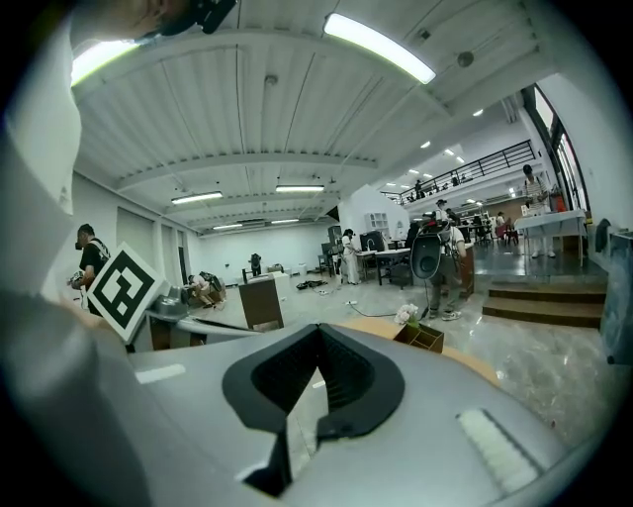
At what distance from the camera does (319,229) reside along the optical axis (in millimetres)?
5469

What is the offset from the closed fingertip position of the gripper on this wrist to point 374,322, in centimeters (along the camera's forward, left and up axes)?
(84.6, -39.6, -44.2)

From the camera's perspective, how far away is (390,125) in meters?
1.811

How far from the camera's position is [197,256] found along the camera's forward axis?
4600 millimetres

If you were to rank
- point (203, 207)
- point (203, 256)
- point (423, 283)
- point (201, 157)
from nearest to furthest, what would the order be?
1. point (201, 157)
2. point (423, 283)
3. point (203, 207)
4. point (203, 256)

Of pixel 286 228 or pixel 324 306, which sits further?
pixel 286 228

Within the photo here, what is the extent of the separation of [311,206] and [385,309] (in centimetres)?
400.2

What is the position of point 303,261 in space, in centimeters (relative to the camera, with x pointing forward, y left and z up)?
(531.4, 55.3, -37.5)

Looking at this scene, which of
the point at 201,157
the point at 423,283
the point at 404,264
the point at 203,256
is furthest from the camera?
the point at 203,256

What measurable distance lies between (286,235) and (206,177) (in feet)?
10.403

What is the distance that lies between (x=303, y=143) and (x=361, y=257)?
3049mm

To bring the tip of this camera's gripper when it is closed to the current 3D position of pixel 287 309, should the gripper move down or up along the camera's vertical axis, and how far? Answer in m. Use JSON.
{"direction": "down", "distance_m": 1.054}

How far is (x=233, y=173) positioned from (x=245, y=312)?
2647mm

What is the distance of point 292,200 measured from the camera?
174.12 inches

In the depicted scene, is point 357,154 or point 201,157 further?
point 357,154

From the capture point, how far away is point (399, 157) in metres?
2.459

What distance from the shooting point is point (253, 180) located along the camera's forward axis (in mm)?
3071

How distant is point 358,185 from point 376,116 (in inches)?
87.64

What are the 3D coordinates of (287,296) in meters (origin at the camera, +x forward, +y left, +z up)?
(3.395, 0.735, -1.062)

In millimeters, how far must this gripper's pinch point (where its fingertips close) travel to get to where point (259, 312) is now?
1910

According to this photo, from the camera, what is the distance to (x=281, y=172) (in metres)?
2.993

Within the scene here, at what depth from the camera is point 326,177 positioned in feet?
11.453

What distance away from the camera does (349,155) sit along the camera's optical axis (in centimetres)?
246.8

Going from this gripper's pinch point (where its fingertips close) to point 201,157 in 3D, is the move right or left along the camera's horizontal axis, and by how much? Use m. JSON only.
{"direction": "left", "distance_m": 1.903}

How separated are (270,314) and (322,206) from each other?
4114 millimetres

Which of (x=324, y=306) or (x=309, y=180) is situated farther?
(x=309, y=180)

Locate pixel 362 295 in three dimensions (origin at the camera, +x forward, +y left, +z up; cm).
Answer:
(278.8, -85.5, -86.0)
